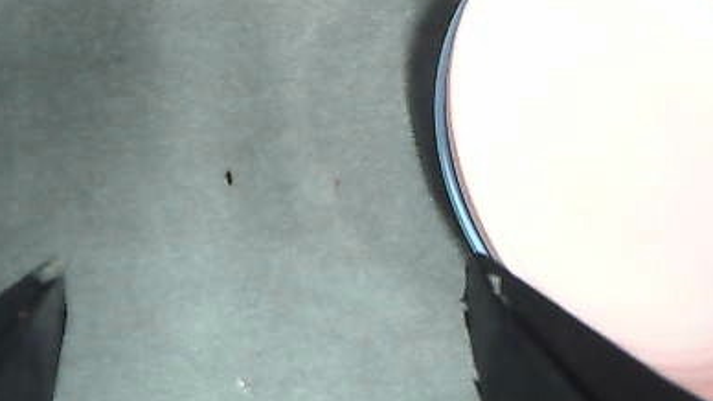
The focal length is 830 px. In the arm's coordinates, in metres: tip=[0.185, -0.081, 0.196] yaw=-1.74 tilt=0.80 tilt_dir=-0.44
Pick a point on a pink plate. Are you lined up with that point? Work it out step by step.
Pink plate: at (644, 118)
Spot straight below the gripper: (131, 374)
Offset right in the image ≈ 0.219 m
Offset up in the image ≈ 0.110 m
Image right, in the arm's axes = (cos(yaw), sin(yaw)) = (cos(-1.74), sin(-1.74)) = (-0.168, -0.986)
Image up, in the arm's axes = (-sin(yaw), cos(yaw)) = (0.986, -0.168)
Move = offset right × image right + offset up × image up = 0.219 × (-0.168, -0.986) + 0.110 × (0.986, -0.168) = (0.072, -0.234) m
Target = tip + move = (0.185, -0.081) + (0.072, -0.234) = (0.257, -0.315) m
Length of the move = √(0.072² + (-0.234)²) = 0.245 m
Lined up (within 0.02 m)? 0.245 ≥ 0.02, so no
